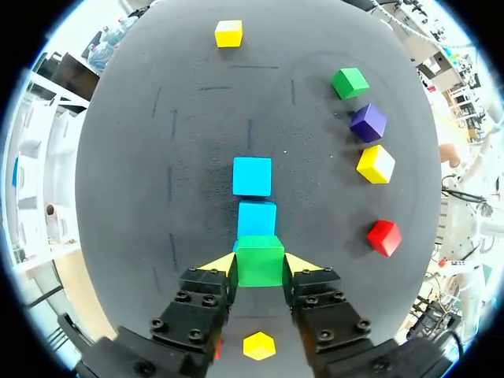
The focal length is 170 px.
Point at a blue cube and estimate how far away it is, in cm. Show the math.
Location: (250, 171)
Edge pixels: (233, 176), (271, 176)
Span in pixels = 271 - 233 = 38 px
Actual span ≈ 2.9 cm
Distance = focal length · actual span / span in pixels = 170 · 2.9 / 38 = 13.0 cm
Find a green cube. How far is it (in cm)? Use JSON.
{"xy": [349, 82], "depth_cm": 13.1}
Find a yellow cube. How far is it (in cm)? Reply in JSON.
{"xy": [375, 165], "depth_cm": 13.4}
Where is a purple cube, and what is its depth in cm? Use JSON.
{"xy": [368, 125], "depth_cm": 13.5}
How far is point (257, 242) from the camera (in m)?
0.11
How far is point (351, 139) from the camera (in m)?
0.16
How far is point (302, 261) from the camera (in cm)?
8.8
